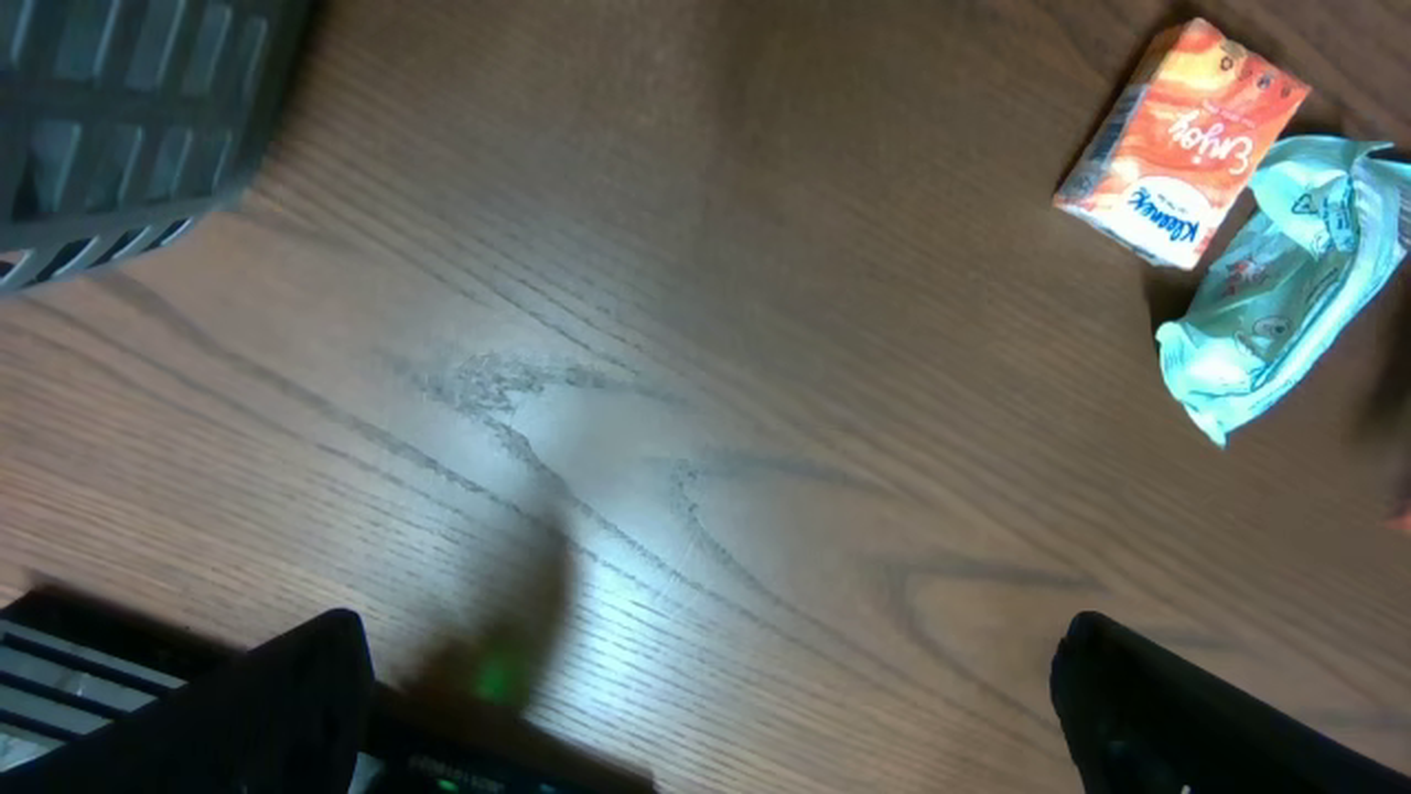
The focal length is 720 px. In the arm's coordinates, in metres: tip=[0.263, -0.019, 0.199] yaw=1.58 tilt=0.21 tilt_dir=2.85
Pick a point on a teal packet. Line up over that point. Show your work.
Teal packet: at (1315, 252)
Where the gripper would land: (676, 346)
Gap right in the picture: about 0.235 m
Gap up in the picture: about 0.044 m
Picture right, in the arm's axes = (cos(yaw), sin(yaw)) = (cos(1.58), sin(1.58)) = (-0.009, 1.000)
Picture up, in the arm's axes = (-sin(yaw), cos(yaw)) = (-1.000, -0.009)
Move = gap right * picture right + gap up * picture up = 0.235 * (-0.009, 1.000) + 0.044 * (-1.000, -0.009) = (-0.046, 0.235) m
Goal = tip + move = (0.263, -0.019) + (-0.046, 0.235) = (0.217, 0.216) m
Length of the move = sqrt((-0.046)^2 + 0.235^2) = 0.239 m
Already lined up (within 0.02 m)? 0.239 >= 0.02, so no
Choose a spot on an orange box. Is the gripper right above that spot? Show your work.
Orange box: at (1207, 102)
Where the gripper would land: (676, 346)
Gap right in the picture: about 0.188 m
Gap up in the picture: about 0.095 m
Picture right, in the arm's axes = (cos(yaw), sin(yaw)) = (cos(1.58), sin(1.58)) = (-0.009, 1.000)
Picture up, in the arm's axes = (-sin(yaw), cos(yaw)) = (-1.000, -0.009)
Move = gap right * picture right + gap up * picture up = 0.188 * (-0.009, 1.000) + 0.095 * (-1.000, -0.009) = (-0.097, 0.187) m
Goal = tip + move = (0.263, -0.019) + (-0.097, 0.187) = (0.166, 0.168) m
Length of the move = sqrt((-0.097)^2 + 0.187^2) = 0.211 m
Lined up (within 0.02 m)? 0.211 >= 0.02, so no
